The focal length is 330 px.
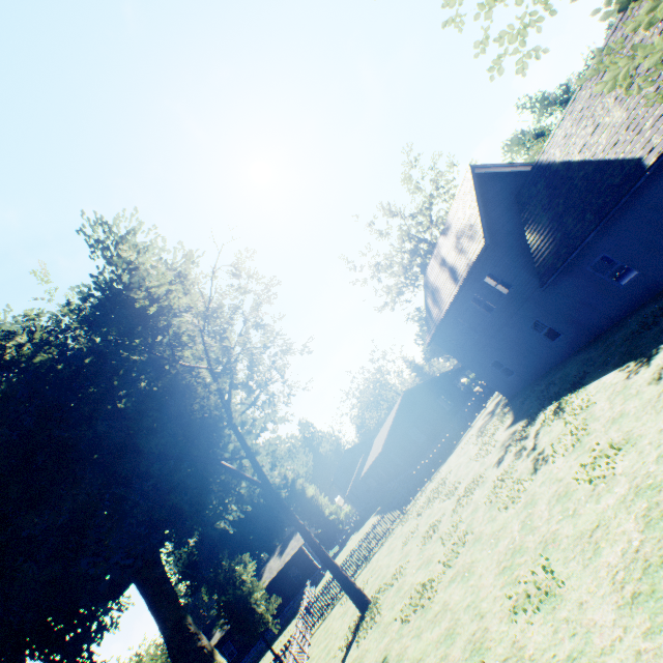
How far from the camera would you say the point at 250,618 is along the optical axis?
74.3ft

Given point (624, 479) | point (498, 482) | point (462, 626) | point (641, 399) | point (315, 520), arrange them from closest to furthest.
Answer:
point (624, 479) → point (462, 626) → point (641, 399) → point (498, 482) → point (315, 520)

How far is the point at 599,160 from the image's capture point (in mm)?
13438

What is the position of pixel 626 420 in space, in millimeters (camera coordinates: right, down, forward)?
(7460, 2242, 8391)

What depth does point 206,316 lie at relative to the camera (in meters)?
16.8

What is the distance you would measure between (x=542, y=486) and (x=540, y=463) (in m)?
1.52

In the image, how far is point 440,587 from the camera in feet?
34.1

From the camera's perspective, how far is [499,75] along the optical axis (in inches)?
90.7

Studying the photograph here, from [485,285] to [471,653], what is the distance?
658 inches

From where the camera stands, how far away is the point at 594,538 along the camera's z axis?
247 inches

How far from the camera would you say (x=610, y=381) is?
1095 centimetres

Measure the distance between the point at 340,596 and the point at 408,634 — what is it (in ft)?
53.8

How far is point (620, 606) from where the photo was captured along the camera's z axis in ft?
15.8

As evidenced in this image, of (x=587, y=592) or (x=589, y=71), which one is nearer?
(x=589, y=71)

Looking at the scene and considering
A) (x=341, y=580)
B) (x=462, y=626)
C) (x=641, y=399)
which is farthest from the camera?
(x=341, y=580)

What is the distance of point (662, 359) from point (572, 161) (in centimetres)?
1064

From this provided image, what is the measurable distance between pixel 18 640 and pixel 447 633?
1137 inches

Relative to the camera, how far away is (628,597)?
4812 millimetres

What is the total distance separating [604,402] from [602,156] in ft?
32.8

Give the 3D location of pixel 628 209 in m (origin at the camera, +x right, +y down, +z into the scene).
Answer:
(11.14, -4.57, 12.45)

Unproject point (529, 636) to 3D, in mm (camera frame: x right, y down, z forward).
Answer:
(3499, 5382, 5848)

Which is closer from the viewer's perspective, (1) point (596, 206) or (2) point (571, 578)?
(2) point (571, 578)

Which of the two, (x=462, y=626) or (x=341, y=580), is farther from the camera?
(x=341, y=580)
